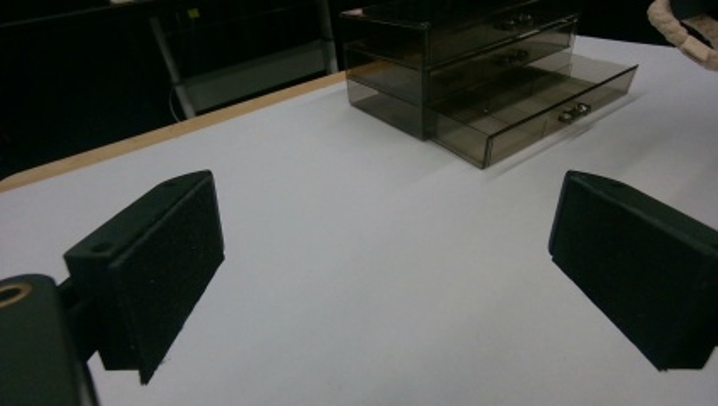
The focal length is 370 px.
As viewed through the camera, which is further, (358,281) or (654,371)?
(358,281)

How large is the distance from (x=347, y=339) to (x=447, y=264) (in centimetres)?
7.9

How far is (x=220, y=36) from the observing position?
161.0 centimetres

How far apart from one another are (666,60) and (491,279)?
0.482 metres

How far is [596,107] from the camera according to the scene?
373mm

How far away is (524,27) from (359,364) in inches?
13.93

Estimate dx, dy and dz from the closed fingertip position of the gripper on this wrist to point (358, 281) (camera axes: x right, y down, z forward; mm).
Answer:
(-11, 47, 117)

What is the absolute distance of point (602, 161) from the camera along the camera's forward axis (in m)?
0.304

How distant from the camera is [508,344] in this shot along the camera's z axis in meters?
0.184

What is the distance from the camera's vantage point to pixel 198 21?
1540 mm

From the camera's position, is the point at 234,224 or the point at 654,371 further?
the point at 234,224

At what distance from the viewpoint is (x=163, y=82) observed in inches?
61.34

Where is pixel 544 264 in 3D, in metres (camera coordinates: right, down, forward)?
(0.113, 0.037, 0.223)

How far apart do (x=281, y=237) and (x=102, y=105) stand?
5.324 feet

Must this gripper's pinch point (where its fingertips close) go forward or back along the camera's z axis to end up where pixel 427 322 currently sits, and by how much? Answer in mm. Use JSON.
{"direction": "forward", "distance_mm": 88}

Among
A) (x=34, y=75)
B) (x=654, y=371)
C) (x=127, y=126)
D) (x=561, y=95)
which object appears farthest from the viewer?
(x=127, y=126)

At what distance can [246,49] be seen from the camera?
1.688 m

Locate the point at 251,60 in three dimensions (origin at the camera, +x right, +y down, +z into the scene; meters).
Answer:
(-0.499, -0.665, 1.698)

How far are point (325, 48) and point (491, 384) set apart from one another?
181.4 centimetres

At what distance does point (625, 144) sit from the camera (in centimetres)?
32.2

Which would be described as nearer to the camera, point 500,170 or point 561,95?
point 500,170

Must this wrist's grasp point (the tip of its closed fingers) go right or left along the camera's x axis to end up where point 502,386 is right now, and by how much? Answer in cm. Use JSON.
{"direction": "right", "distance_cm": 5.6}

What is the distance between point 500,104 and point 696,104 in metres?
0.191

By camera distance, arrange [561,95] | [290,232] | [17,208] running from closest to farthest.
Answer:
1. [290,232]
2. [17,208]
3. [561,95]

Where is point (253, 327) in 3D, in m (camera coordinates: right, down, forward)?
(-0.061, 0.071, 0.209)

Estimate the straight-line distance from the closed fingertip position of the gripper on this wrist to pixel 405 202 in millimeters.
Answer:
178

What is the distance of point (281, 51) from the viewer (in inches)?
69.56
